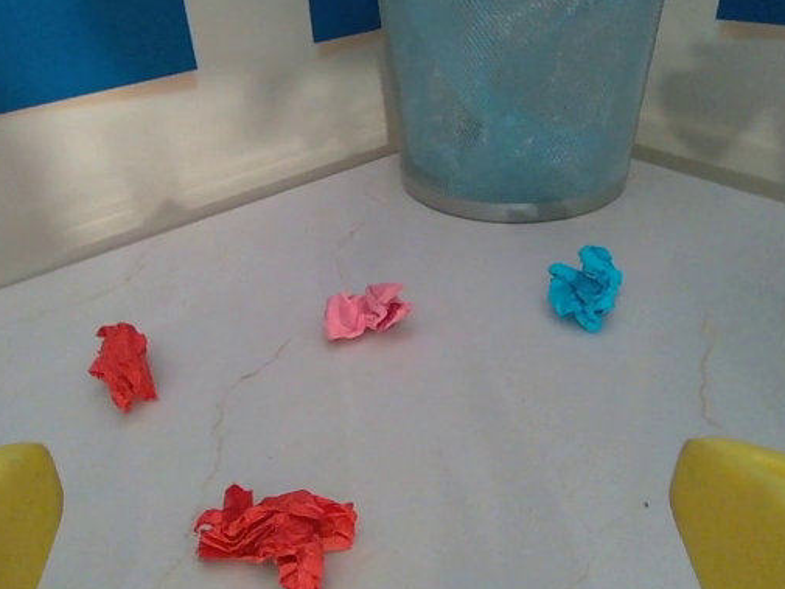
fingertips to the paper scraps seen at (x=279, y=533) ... 3.4 cm left / 14.9 cm down / 10.9 cm forward.
